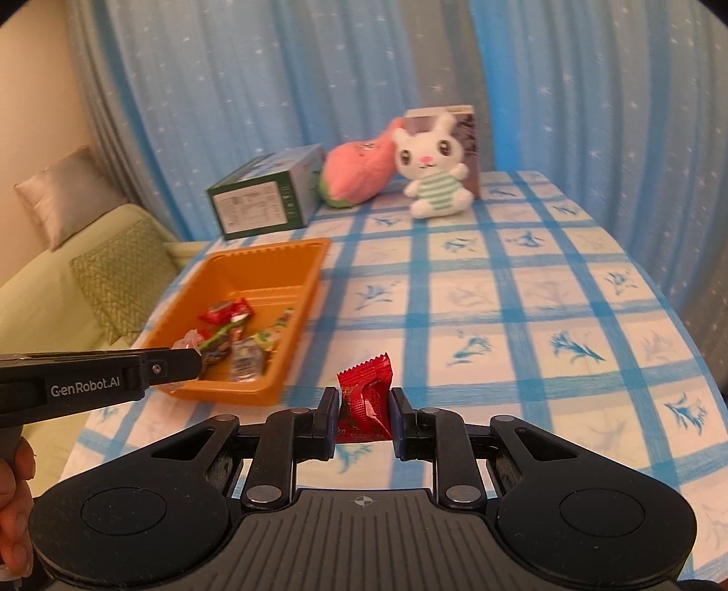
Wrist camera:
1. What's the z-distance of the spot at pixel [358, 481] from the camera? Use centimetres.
I'd say 26.6 cm.
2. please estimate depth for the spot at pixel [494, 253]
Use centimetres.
47.5 cm.
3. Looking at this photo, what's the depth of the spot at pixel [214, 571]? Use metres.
Somewhere near 0.036 m.
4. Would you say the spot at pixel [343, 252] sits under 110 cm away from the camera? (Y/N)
Y
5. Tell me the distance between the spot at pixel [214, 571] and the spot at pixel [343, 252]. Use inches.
Estimated: 21.4 in.
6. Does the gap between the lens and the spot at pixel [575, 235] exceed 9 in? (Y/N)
Y
